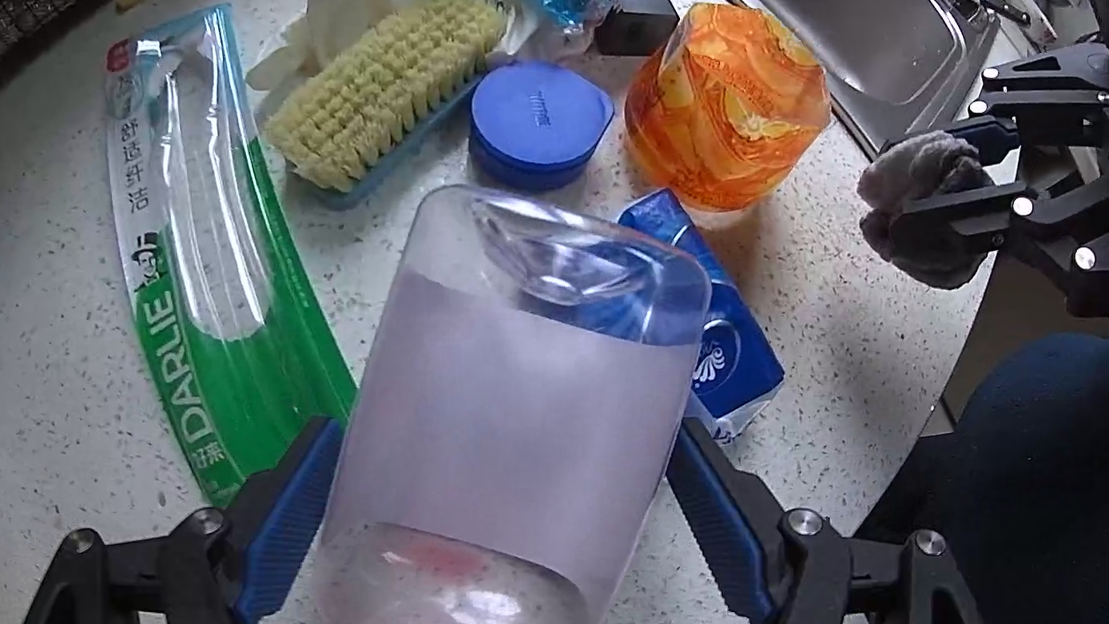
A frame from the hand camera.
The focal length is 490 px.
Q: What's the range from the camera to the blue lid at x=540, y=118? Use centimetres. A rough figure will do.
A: approx. 15 centimetres
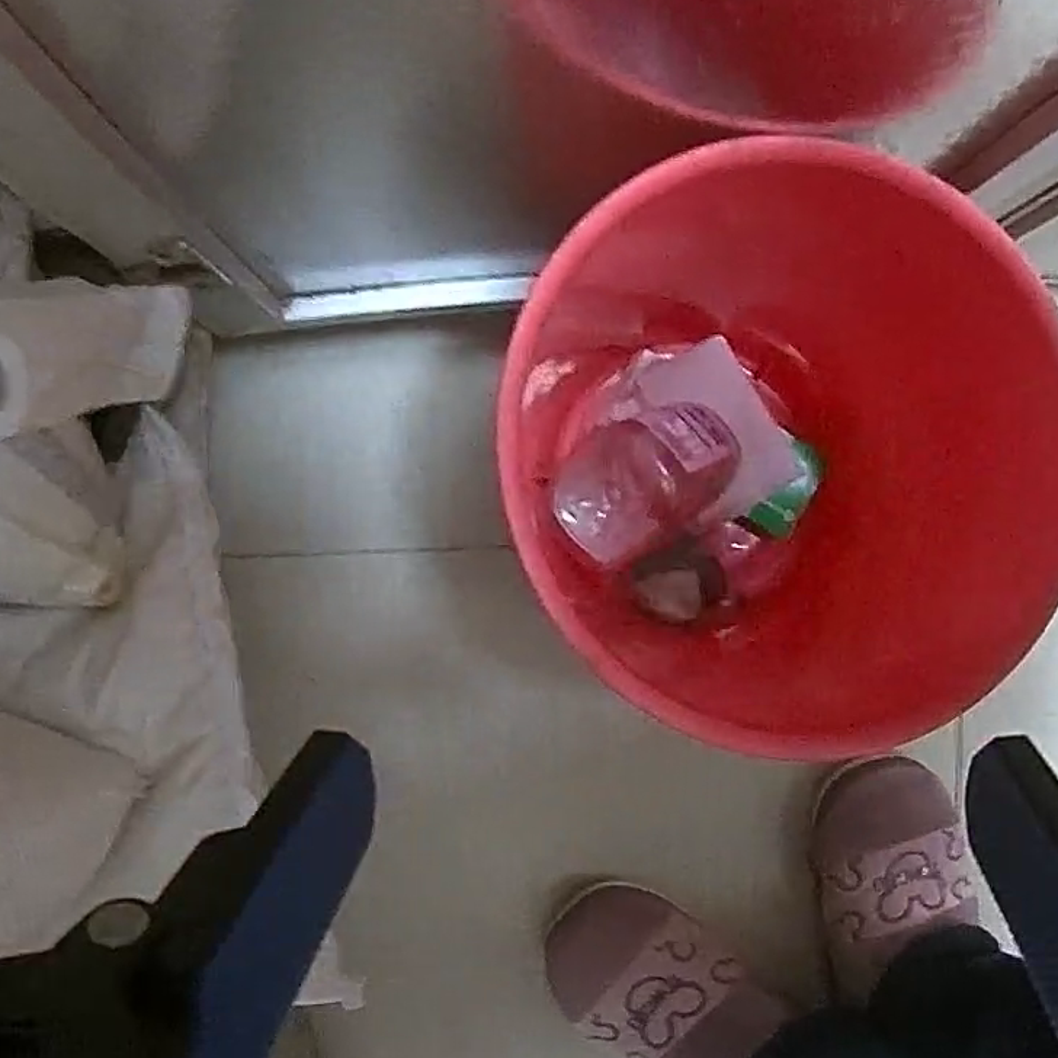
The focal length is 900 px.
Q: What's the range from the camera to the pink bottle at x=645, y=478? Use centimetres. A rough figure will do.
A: approx. 40 centimetres
